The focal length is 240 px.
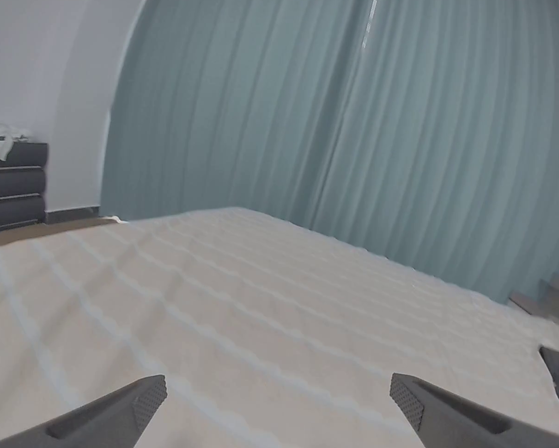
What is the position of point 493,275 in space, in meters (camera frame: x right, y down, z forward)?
(1.187, 0.242, 1.032)

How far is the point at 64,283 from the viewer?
0.777ft

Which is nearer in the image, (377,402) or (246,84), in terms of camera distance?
(377,402)

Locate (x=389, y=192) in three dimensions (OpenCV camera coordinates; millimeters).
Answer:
(546, -166, 1145)

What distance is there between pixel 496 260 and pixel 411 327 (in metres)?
1.13

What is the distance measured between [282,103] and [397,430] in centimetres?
135.6

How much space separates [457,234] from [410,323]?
955 millimetres

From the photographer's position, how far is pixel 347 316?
37.1cm

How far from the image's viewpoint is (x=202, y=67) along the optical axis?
1.32 meters

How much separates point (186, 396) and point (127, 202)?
5.902 ft

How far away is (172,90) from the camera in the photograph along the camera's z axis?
1.39 metres

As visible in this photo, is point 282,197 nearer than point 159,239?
No

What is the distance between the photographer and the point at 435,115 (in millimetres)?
1039

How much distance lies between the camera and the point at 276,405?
0.568 feet

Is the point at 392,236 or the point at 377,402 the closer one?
the point at 377,402

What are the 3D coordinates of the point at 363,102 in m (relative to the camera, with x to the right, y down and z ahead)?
(0.420, -0.620, 1.127)

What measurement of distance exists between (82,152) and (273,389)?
202.7cm

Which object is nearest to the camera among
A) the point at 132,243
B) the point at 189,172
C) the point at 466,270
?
the point at 132,243

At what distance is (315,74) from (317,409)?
4.524 ft

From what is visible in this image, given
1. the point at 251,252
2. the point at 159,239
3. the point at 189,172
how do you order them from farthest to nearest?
the point at 189,172, the point at 251,252, the point at 159,239

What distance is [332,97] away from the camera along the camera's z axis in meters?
1.16

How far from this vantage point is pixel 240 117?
4.254ft

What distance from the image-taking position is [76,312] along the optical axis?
0.20 meters
